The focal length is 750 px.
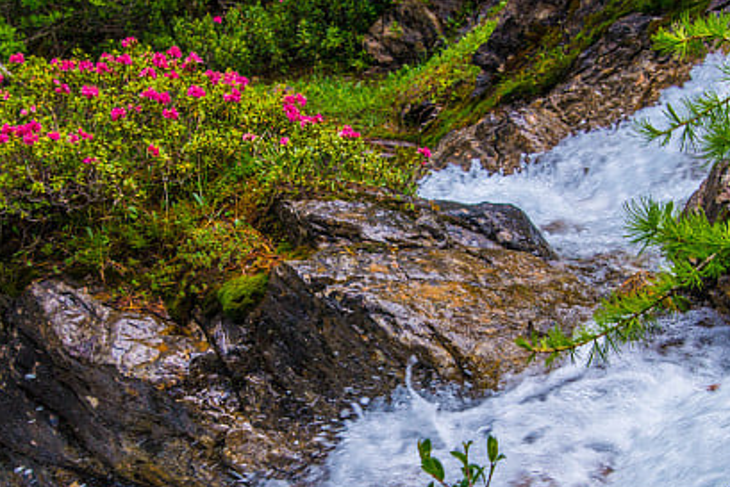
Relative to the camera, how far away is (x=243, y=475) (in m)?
4.45

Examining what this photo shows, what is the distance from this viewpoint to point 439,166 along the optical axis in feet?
27.5

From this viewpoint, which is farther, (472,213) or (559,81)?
(559,81)

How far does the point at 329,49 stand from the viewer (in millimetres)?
13590

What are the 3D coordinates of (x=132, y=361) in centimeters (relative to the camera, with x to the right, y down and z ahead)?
(-143, 74, 466)

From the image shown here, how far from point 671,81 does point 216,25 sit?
28.1 ft

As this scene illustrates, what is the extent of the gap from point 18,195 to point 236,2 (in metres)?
10.3

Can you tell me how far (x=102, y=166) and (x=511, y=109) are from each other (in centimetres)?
495

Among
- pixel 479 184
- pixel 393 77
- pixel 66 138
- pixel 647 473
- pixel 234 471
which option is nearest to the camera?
pixel 647 473

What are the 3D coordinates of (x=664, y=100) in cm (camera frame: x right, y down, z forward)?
(307, -145, 761)

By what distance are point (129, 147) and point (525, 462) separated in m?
3.83

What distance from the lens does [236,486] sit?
4426mm

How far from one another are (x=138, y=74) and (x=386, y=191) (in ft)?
8.01

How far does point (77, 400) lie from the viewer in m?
4.79

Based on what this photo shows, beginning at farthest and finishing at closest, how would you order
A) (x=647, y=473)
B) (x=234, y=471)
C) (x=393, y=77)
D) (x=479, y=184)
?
1. (x=393, y=77)
2. (x=479, y=184)
3. (x=234, y=471)
4. (x=647, y=473)

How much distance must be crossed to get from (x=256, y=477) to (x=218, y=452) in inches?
11.3

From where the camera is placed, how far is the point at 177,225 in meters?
5.60

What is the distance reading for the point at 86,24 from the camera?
1337 centimetres

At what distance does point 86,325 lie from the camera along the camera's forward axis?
485cm

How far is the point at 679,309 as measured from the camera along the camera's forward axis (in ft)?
5.12

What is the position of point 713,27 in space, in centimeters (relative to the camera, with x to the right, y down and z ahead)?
(71, -44, 153)

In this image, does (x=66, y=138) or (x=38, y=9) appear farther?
(x=38, y=9)

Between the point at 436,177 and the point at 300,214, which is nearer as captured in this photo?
the point at 300,214
